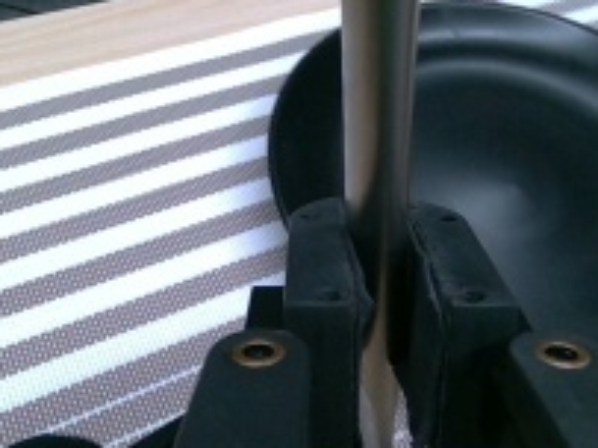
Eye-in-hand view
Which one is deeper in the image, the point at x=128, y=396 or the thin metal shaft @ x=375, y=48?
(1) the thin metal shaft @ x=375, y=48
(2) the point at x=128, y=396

2

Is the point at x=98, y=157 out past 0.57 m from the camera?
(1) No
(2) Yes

1

